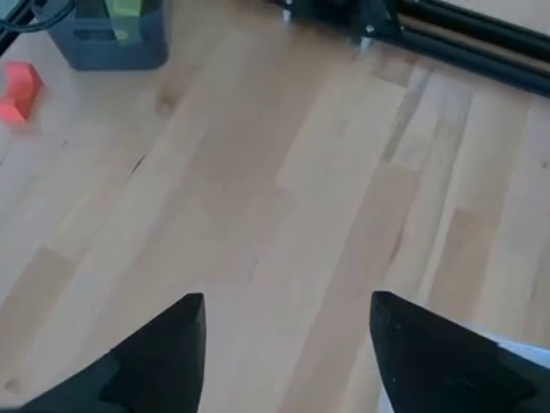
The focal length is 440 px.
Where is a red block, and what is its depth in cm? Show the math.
Location: (12, 106)
Endpoints: (5, 122), (27, 62)
Span in pixels = sqrt((27 - 5)**2 + (122 - 62)**2) = 64 px
Actual span ~ 7.1 cm
Depth = focal length * actual span / span in pixels = 440 * 7.1 / 64 = 48.8 cm
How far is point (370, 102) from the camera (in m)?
0.518
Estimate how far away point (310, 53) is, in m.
0.544
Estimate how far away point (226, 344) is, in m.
0.416
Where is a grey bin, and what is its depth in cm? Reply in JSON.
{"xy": [82, 34], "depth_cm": 49.3}
